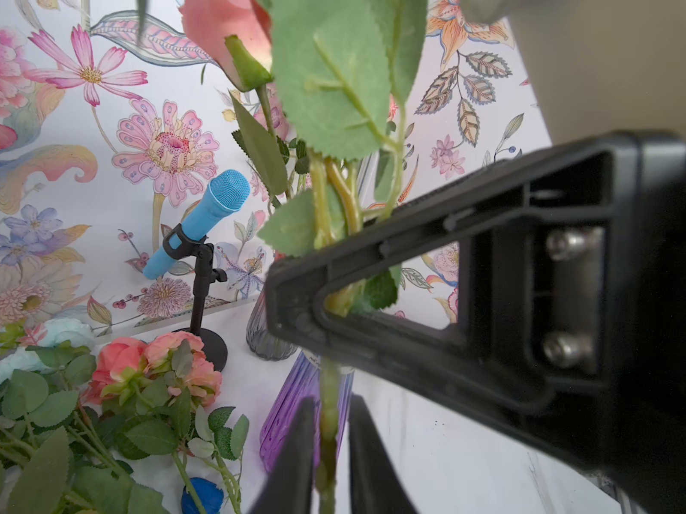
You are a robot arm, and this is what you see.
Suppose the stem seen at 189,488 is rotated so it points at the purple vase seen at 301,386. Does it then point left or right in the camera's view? right
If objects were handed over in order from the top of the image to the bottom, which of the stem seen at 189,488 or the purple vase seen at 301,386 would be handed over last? the stem
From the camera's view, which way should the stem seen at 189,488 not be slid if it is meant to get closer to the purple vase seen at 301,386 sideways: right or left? left
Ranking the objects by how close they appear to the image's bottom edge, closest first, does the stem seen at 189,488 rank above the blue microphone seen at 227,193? yes
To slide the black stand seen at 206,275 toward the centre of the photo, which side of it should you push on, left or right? left
